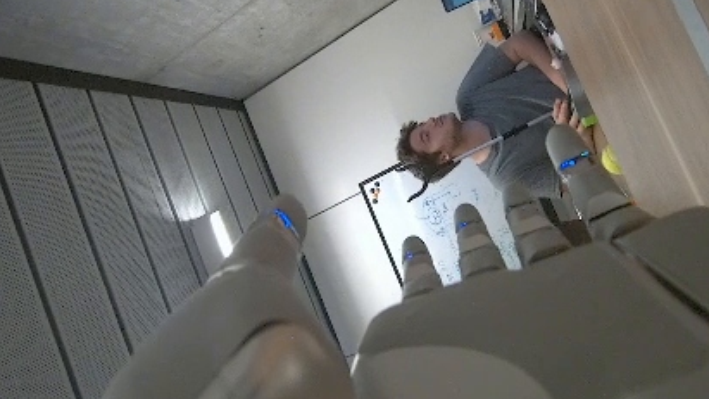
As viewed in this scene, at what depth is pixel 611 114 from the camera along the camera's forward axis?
38.4 centimetres

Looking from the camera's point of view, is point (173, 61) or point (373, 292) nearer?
point (173, 61)

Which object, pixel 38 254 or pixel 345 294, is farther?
pixel 345 294

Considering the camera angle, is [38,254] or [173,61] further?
[173,61]

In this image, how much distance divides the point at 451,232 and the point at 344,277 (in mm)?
850

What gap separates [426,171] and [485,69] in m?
0.442

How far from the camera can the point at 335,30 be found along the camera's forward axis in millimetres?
2309

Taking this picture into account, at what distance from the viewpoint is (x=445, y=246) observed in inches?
81.22

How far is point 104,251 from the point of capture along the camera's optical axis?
1.536m

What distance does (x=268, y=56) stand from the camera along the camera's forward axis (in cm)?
226.8

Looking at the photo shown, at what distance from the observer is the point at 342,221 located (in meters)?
2.545

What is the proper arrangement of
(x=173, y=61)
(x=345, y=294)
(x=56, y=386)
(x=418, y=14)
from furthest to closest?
(x=345, y=294) → (x=418, y=14) → (x=173, y=61) → (x=56, y=386)

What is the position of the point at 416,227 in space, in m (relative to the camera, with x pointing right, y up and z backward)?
(0.352, -0.138, -2.111)

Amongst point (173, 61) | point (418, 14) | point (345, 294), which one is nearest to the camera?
point (173, 61)

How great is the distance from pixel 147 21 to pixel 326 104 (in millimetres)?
1157

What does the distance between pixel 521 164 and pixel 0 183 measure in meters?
1.752

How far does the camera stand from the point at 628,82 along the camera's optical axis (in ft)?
1.004

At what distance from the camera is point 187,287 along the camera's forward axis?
1801mm

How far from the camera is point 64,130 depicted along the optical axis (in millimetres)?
1570

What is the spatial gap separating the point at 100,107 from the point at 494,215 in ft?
6.245

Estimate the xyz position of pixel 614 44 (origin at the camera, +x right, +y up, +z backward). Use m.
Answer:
(0.221, 0.120, -0.302)

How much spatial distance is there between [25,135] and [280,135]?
1.400 metres

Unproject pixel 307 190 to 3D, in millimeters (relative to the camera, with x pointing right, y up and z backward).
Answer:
(-305, 58, -2623)
